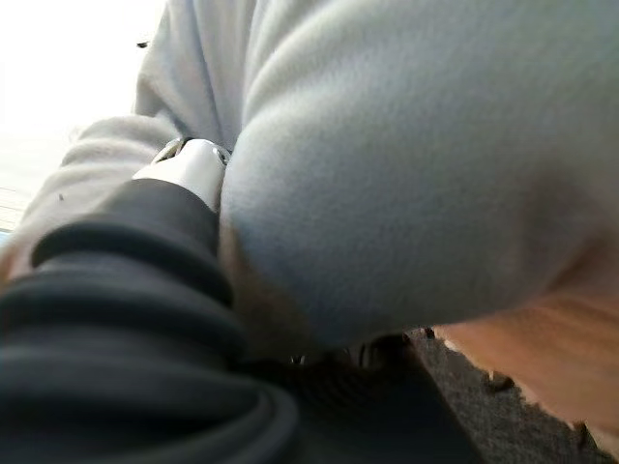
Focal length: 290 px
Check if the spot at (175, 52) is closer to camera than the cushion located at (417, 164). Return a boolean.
false
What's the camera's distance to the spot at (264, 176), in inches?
2.5 inches
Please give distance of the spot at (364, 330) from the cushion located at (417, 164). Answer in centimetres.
3.9 centimetres
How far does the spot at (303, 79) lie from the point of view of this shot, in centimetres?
6.1 centimetres
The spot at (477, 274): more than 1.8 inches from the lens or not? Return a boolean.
true
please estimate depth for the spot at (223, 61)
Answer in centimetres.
10.2 centimetres
